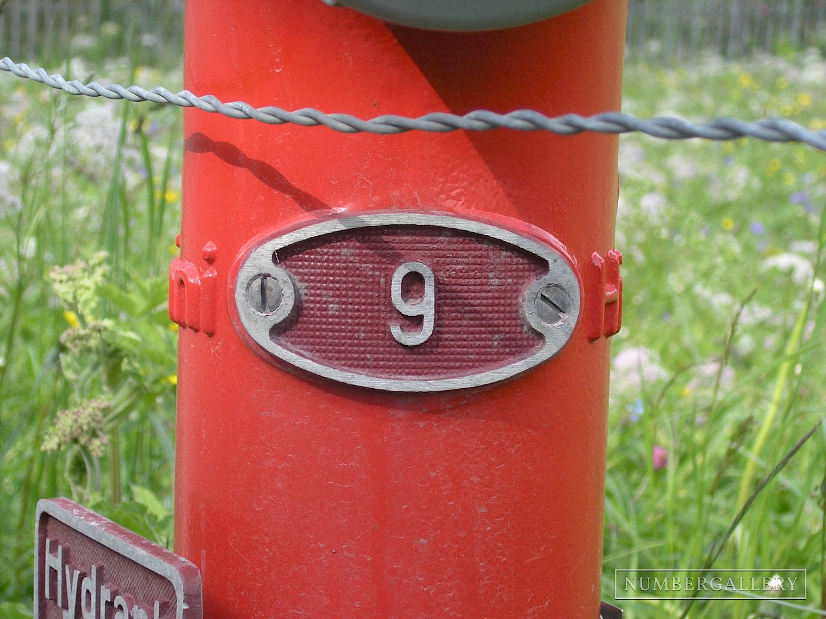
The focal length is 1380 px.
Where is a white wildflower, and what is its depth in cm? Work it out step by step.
Pixel: (636, 369)
Edge pixels: (611, 374), (660, 365)
Size in the image = sqrt((660 - 611)^2 + (374 - 365)^2) = 50 px
Physical size ≈ 3.4 cm
Distance from the camera = focal length * physical size / size in the image = 1380 * 3.4 / 50 = 93.8 cm
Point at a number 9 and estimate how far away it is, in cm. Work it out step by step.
Pixel: (415, 308)
Edge pixels: (413, 345), (415, 261)
Size in the image = sqrt((415 - 413)^2 + (345 - 261)^2) = 84 px
Physical size ≈ 3.0 cm
Distance from the camera = focal length * physical size / size in the image = 1380 * 3.0 / 84 = 49.3 cm
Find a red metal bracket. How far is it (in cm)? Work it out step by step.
Pixel: (193, 292)
Edge pixels: (192, 330), (204, 245)
Size in the image = sqrt((204 - 192)^2 + (330 - 245)^2) = 86 px
Physical size ≈ 3.2 cm
Distance from the camera = focal length * physical size / size in the image = 1380 * 3.2 / 86 = 51.3 cm
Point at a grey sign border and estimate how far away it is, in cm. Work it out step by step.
Pixel: (412, 220)
Edge pixels: (235, 291), (580, 304)
Size in the image = sqrt((580 - 235)^2 + (304 - 291)^2) = 345 px
Physical size ≈ 12.2 cm
Distance from the camera = focal length * physical size / size in the image = 1380 * 12.2 / 345 = 48.8 cm
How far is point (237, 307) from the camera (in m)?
0.496
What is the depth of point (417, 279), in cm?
49.2
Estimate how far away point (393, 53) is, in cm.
48.8
